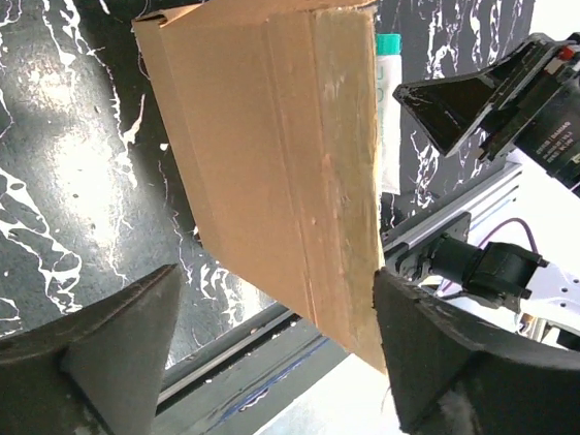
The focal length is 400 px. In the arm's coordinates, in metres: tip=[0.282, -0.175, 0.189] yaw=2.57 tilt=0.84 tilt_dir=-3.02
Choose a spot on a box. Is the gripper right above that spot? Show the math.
Box: at (261, 70)
Spot straight below the gripper: (107, 175)
Gap right in the image ≈ 0.031 m
Gap up in the image ≈ 0.070 m
Image right, in the arm's axes = (cos(yaw), sin(yaw)) = (cos(2.57), sin(2.57)) = (-0.841, 0.541)
Image up, in the arm's axes = (-sin(yaw), cos(yaw)) = (-0.541, -0.841)
Move = gap right × image right + gap up × image up = 0.031 × (-0.841, 0.541) + 0.070 × (-0.541, -0.841) = (-0.064, -0.042) m
Target = tip + move = (0.282, -0.175) + (-0.064, -0.042) = (0.218, -0.217) m
Length of the move = √((-0.064)² + (-0.042)²) = 0.077 m
Lined up (within 0.02 m)? 0.077 ≥ 0.02, so no
